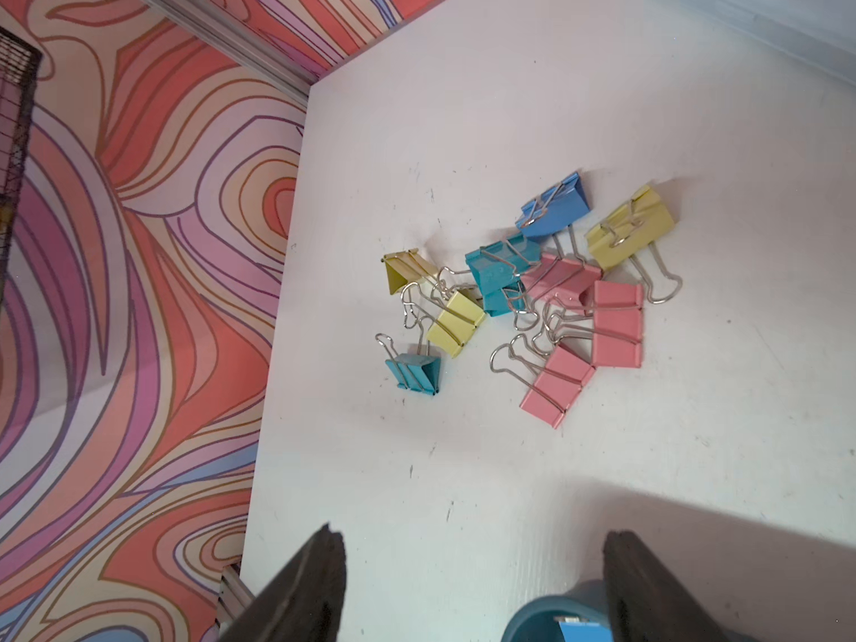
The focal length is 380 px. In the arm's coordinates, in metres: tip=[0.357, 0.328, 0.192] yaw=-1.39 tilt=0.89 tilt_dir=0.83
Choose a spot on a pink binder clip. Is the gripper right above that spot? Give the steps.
Pink binder clip: at (564, 374)
Going straight down, the gripper lands at: (657, 476)
Offset right in the picture ≈ -0.055 m
Offset up in the picture ≈ 0.062 m
Picture right, in the arm's axes = (cos(yaw), sin(yaw)) = (cos(-1.39), sin(-1.39)) = (0.180, -0.984)
Picture up, in the arm's axes = (-sin(yaw), cos(yaw)) = (0.984, 0.180)
Move = offset right × picture right + offset up × picture up = -0.055 × (0.180, -0.984) + 0.062 × (0.984, 0.180) = (0.051, 0.065) m
New position = tip + move = (0.357, 0.328) + (0.051, 0.065) = (0.408, 0.393) m
Length of the move = √(0.051² + 0.065²) = 0.083 m
Lined up (within 0.02 m)? 0.083 ≥ 0.02, so no
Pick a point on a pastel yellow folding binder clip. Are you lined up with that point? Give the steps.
Pastel yellow folding binder clip: at (406, 266)
Going straight down, the gripper lands at: (657, 476)
Offset right in the picture ≈ -0.195 m
Offset up in the picture ≈ 0.161 m
Picture right, in the arm's axes = (cos(yaw), sin(yaw)) = (cos(-1.39), sin(-1.39)) = (0.180, -0.984)
Picture up, in the arm's axes = (-sin(yaw), cos(yaw)) = (0.984, 0.180)
Move = offset right × picture right + offset up × picture up = -0.195 × (0.180, -0.984) + 0.161 × (0.984, 0.180) = (0.123, 0.221) m
New position = tip + move = (0.357, 0.328) + (0.123, 0.221) = (0.480, 0.549) m
Length of the move = √(0.123² + 0.221²) = 0.253 m
Lined up (within 0.02 m)? 0.253 ≥ 0.02, so no
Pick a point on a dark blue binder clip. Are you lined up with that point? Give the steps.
Dark blue binder clip: at (557, 207)
Going straight down, the gripper lands at: (657, 476)
Offset right in the picture ≈ -0.050 m
Offset up in the picture ≈ 0.177 m
Picture right, in the arm's axes = (cos(yaw), sin(yaw)) = (cos(-1.39), sin(-1.39)) = (0.180, -0.984)
Picture up, in the arm's axes = (-sin(yaw), cos(yaw)) = (0.984, 0.180)
Move = offset right × picture right + offset up × picture up = -0.050 × (0.180, -0.984) + 0.177 × (0.984, 0.180) = (0.165, 0.081) m
New position = tip + move = (0.357, 0.328) + (0.165, 0.081) = (0.522, 0.409) m
Length of the move = √(0.165² + 0.081²) = 0.184 m
Lined up (within 0.02 m)? 0.184 ≥ 0.02, so no
